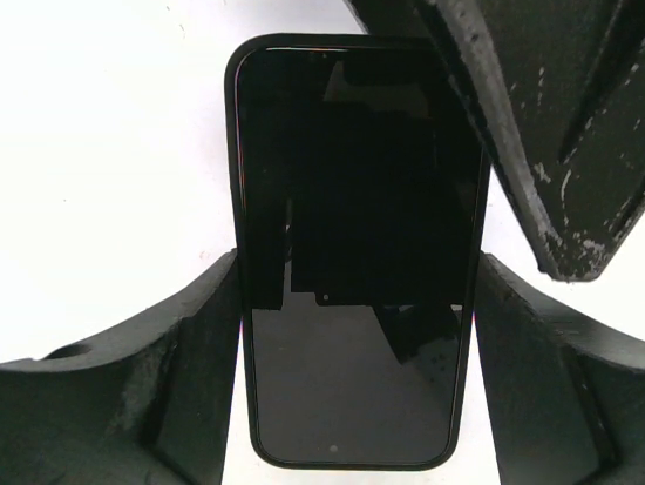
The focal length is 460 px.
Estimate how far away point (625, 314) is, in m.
0.246
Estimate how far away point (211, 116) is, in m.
0.313
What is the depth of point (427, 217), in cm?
13.6
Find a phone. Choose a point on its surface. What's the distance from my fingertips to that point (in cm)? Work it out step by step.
Where the fingertips would meet: pixel (364, 261), depth ~ 14.9 cm
Phone: pixel (359, 162), depth ~ 13.2 cm
Ahead = object depth - fingertip depth = 13.2 - 14.9 = -1.7 cm
Right of the fingertips ~ -0.1 cm
Down from the fingertips ~ -3.0 cm
Straight-line distance = sqrt(ahead**2 + right**2 + down**2) = sqrt((-1.7)**2 + (-0.1)**2 + (-3.0)**2) = 3.4 cm
